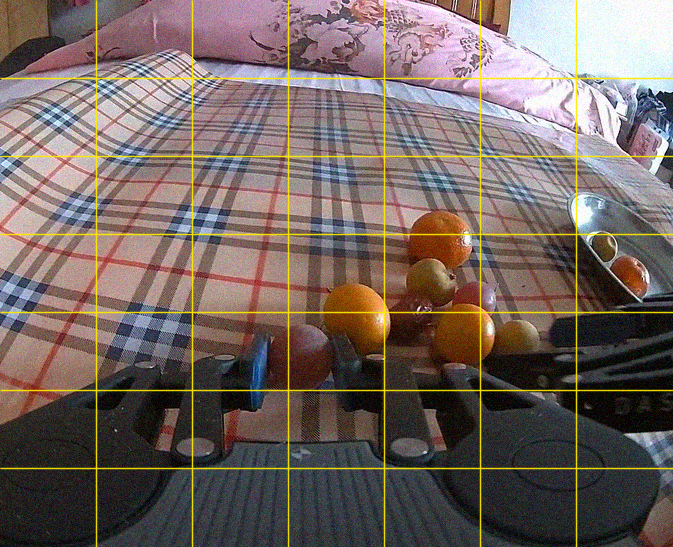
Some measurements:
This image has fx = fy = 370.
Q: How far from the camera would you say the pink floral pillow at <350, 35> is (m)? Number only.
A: 0.653
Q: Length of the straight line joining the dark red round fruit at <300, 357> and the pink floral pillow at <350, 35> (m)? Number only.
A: 0.745
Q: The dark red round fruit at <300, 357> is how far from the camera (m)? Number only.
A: 0.130
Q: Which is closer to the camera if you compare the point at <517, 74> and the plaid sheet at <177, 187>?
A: plaid sheet at <177, 187>
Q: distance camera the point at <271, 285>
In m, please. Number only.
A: 0.212
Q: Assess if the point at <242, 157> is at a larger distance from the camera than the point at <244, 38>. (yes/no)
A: No
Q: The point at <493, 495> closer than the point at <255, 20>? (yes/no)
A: Yes
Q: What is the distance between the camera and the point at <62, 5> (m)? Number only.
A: 1.256
